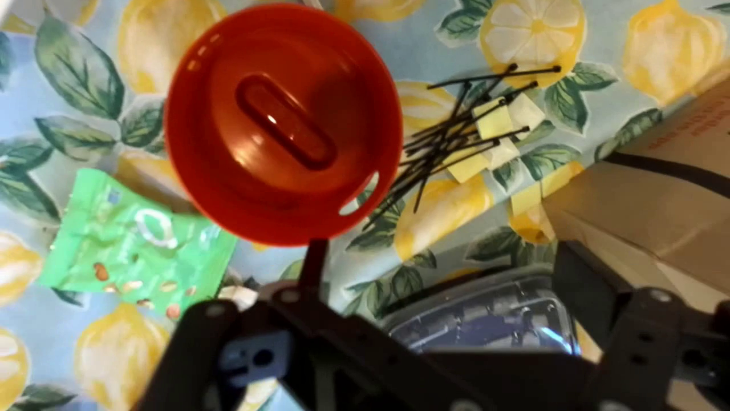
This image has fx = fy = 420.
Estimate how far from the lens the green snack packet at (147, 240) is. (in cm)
25.5 cm.

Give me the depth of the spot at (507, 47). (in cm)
28.5 cm.

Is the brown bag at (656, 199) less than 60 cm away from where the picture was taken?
Yes.

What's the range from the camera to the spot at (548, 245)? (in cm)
33.9 cm.

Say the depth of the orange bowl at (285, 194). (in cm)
27.0 cm.

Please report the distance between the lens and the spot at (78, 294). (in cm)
27.5 cm.

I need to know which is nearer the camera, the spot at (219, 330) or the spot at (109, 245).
The spot at (219, 330).

